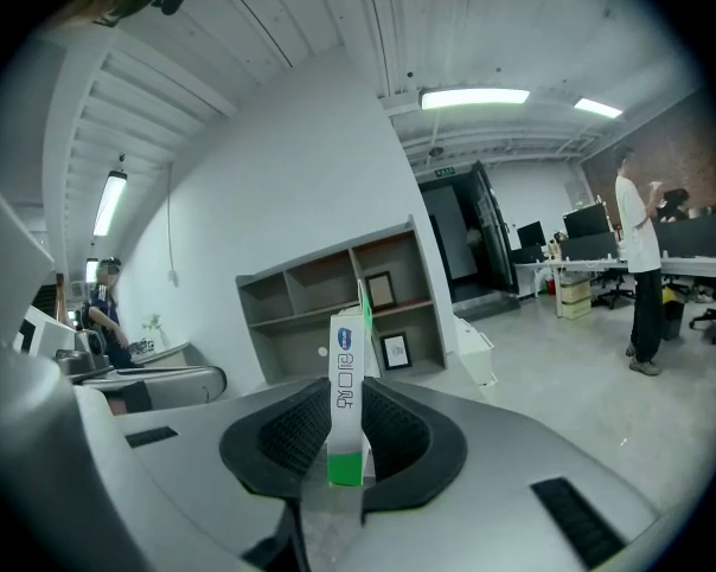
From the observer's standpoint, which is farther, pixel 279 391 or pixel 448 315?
pixel 448 315

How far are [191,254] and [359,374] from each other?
5.156 ft

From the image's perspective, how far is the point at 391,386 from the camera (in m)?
0.097

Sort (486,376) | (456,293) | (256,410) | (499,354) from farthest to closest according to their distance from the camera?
(456,293) > (499,354) > (486,376) > (256,410)

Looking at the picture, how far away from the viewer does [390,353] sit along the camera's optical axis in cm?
76.7

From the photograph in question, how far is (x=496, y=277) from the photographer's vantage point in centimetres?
281.2

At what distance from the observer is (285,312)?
0.896 m

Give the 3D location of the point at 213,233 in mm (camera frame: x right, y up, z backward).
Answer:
(-946, 346, -962)

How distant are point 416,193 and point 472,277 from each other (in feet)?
10.828

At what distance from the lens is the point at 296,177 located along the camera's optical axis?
0.817m

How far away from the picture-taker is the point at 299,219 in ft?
2.744

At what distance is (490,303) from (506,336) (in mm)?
1108

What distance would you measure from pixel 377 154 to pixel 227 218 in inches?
37.46

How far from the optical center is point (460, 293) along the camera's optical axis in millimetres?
3294

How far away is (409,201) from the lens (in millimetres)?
735

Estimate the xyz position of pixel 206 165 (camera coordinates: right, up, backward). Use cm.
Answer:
(-113.2, 91.7, -94.5)

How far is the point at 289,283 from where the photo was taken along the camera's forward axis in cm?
75.7

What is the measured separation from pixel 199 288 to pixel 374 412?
4.864ft

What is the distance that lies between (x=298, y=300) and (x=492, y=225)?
323.1cm

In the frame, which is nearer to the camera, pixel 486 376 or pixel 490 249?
pixel 486 376

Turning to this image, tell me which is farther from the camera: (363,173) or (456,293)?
(456,293)

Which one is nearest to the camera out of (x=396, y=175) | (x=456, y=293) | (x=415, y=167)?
(x=396, y=175)

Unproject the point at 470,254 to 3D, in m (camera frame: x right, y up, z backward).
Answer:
(2.266, 0.648, -3.275)
